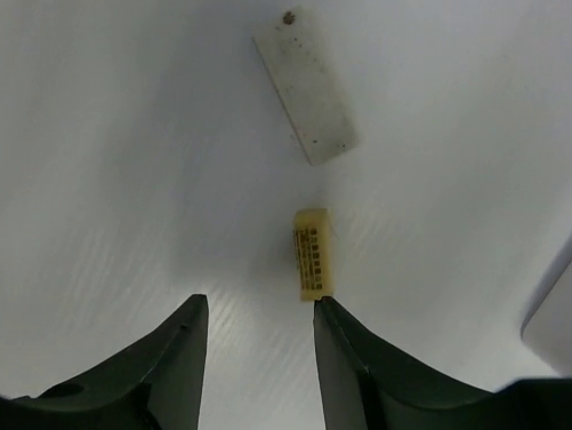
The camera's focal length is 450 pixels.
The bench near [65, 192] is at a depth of 175mm.
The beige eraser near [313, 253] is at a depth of 168mm.
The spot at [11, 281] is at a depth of 179mm.
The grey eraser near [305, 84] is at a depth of 170mm.
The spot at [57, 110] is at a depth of 169mm.
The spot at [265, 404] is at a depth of 199mm.
